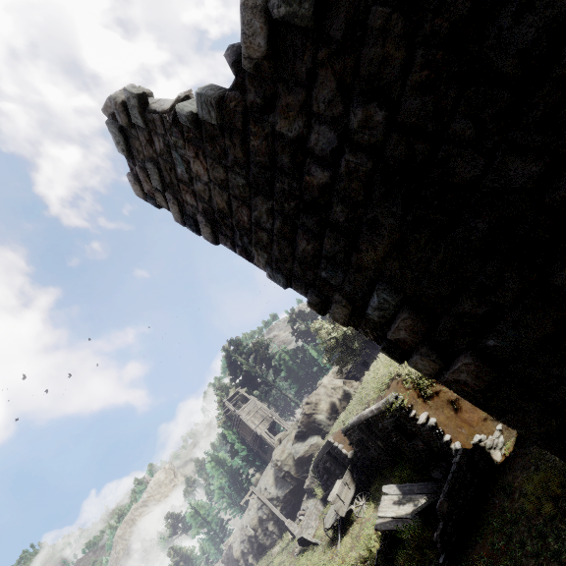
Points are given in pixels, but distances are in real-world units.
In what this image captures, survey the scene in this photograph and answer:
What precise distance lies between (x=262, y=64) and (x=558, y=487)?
9066 millimetres

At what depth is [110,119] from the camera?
5568 mm

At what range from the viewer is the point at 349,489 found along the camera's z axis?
15.6 metres

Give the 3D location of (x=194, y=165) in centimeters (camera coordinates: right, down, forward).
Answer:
(-135, -177, 483)

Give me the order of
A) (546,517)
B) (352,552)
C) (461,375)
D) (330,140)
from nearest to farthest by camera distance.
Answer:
1. (330,140)
2. (461,375)
3. (546,517)
4. (352,552)

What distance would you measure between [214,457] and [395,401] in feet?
176

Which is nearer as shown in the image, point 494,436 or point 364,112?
point 364,112

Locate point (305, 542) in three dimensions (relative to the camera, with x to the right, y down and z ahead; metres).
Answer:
(1.32, 15.52, 18.30)

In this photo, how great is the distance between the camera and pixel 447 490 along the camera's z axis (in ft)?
26.8

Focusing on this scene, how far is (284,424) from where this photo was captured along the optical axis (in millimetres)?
37419

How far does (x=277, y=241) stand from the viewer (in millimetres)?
4641

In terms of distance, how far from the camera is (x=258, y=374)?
142 feet

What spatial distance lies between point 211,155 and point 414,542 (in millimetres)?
11321

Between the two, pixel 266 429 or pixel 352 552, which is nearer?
pixel 352 552

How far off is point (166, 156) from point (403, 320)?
4.41m

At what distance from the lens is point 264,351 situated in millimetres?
46042

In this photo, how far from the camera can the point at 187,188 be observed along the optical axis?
17.6ft

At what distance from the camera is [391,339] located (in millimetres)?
4259

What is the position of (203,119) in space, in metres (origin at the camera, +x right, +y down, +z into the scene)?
(-0.99, -2.03, 3.98)

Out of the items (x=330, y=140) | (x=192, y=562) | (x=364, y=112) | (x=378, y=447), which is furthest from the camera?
(x=192, y=562)

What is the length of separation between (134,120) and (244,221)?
7.82 feet

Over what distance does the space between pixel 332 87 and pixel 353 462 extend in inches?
727

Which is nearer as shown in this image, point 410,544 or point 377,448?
point 410,544
